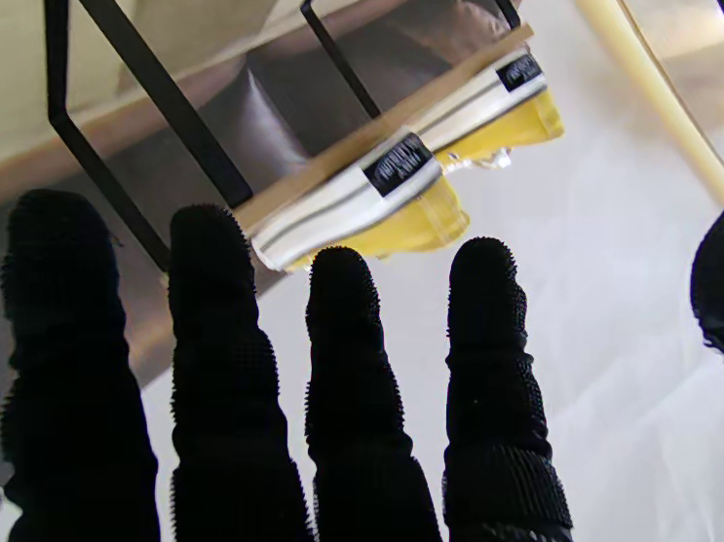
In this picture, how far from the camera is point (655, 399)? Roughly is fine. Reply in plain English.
Seen from the camera, point (655, 399) lies at a depth of 71cm.

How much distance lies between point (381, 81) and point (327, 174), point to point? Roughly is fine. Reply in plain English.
The real-world distance between point (381, 81) and point (327, 174) is approximately 39cm.

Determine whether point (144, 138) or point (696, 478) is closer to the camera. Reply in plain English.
Between point (144, 138) and point (696, 478), the one closer to the camera is point (144, 138).

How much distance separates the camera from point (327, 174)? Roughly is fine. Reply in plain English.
Point (327, 174) appears at a camera distance of 29cm.

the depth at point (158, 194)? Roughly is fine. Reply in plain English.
Point (158, 194) appears at a camera distance of 47cm.

